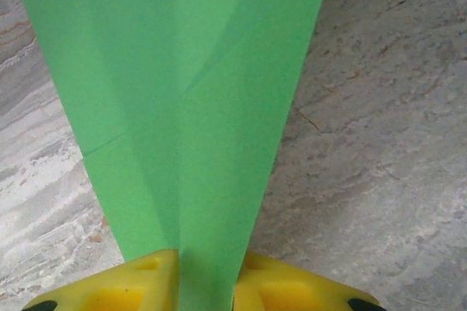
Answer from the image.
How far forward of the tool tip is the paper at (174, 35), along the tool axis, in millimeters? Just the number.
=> 42
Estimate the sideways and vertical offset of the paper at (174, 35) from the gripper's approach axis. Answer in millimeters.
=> 8 left, 55 up
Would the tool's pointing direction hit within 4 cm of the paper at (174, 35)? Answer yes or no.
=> No
